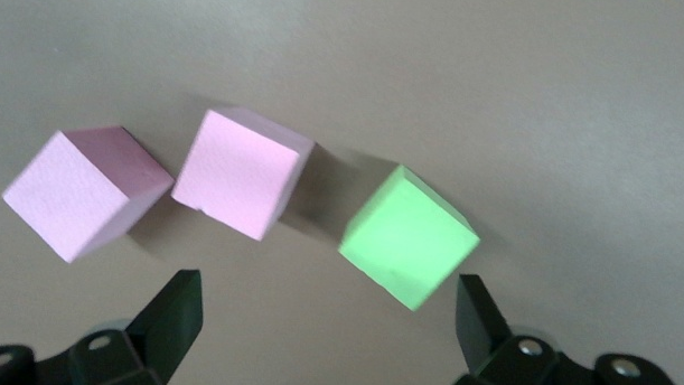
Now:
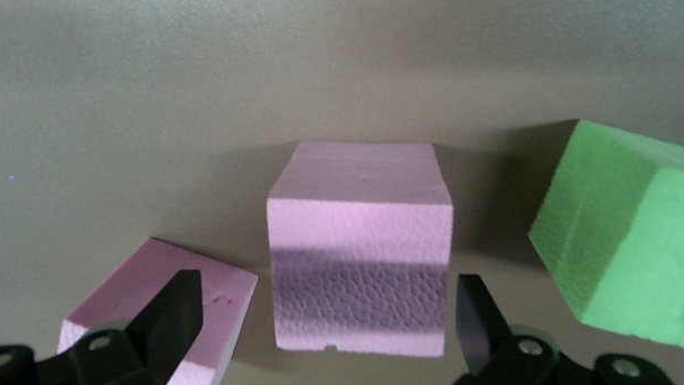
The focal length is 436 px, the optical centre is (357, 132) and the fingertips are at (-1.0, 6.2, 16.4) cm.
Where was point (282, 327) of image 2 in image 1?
[183, 181]
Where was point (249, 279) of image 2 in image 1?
[166, 177]
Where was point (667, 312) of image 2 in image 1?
[384, 265]
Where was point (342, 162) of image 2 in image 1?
[258, 120]
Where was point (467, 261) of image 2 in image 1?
[305, 224]
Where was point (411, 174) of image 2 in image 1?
[291, 140]
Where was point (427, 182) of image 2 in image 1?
[295, 145]
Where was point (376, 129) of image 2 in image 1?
[287, 120]
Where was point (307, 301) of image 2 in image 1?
[204, 169]
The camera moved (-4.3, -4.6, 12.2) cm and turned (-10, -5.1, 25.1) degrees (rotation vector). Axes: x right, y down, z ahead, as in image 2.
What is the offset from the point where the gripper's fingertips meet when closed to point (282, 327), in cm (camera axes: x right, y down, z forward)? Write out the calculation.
In image 1: (183, 181)
Lens distortion: small
Without the rotation = (183, 181) rotated by (10, 5.1, -25.1) degrees = (247, 165)
Shift in y = 165 - 327 = -162 px
Pixels from centre = 165 - 132 = 33 px
Depth = (focal length * move down - pixels from centre * move ahead) / shift = (436 * (-4.6) - 33 * 12.2) / (-162) = (-2005.6 - 402.6) / (-162) = -2408.2 / (-162) = 14.9 cm
Right of the camera = (x - centre x) * depth / focal length = (282 - 357) * 14.9 / 436 = -2.6 cm
Down from the camera = (y - centre y) * depth / focal length = (327 - 132) * 14.9 / 436 = 6.7 cm
Offset = (right, down, depth) - fingertips = (-2.6, 6.7, 14.9) - (-1.0, 6.2, 16.4) = (-1.6, 0.5, -1.5) cm
Between the fingers? yes
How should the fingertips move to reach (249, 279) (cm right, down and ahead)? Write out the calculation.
In image 1: (166, 177)
Lens distortion: small
Without the rotation = (166, 177) rotated by (10, 5.1, -25.1) degrees = (231, 168)
Shift in y = 168 - 279 = -111 px
Pixels from centre = 168 - 132 = 36 px
Depth = (focal length * move down - pixels from centre * move ahead) / shift = (436 * (-4.6) - 36 * 12.2) / (-111) = (-2005.6 - 439.2) / (-111) = -2444.8 / (-111) = 22.0 cm
Right of the camera = (x - centre x) * depth / focal length = (249 - 357) * 22.0 / 436 = -5.4 cm
Down from the camera = (y - centre y) * depth / focal length = (279 - 132) * 22.0 / 436 = 7.4 cm
Offset = (right, down, depth) - fingertips = (-5.4, 7.4, 22.0) - (-1.0, 6.2, 16.4) = (-4.4, 1.2, 5.6) cm
Between the fingers? no
